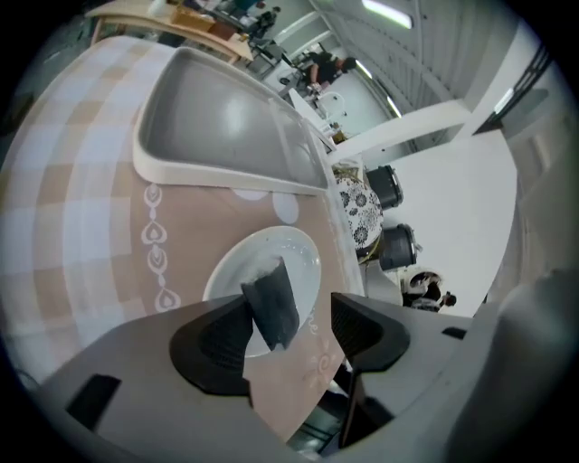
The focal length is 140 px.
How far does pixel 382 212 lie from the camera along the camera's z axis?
2.182 feet

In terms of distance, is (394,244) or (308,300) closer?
(308,300)

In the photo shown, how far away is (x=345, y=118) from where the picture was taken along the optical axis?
13.755ft

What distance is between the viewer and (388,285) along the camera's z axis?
0.82 m

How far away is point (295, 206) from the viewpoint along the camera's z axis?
215 mm

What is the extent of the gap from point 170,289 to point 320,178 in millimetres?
287

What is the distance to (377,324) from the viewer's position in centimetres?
5.1

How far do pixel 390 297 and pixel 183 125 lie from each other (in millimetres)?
1175

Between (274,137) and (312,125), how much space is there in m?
1.06

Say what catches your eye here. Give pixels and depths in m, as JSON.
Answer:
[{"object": "plate", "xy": [294, 250], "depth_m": 0.176}]

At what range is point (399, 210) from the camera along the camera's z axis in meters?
1.83

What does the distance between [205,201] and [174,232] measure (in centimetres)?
3.9

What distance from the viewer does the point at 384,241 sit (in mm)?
1500

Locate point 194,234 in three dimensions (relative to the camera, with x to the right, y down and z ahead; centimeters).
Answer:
(-7.8, 0.4, 9.6)

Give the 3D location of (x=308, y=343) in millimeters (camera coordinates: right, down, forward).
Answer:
(22, 163, 162)

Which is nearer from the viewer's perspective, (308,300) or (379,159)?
(308,300)

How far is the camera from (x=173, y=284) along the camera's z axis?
75 millimetres

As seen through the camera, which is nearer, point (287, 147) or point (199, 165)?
point (199, 165)
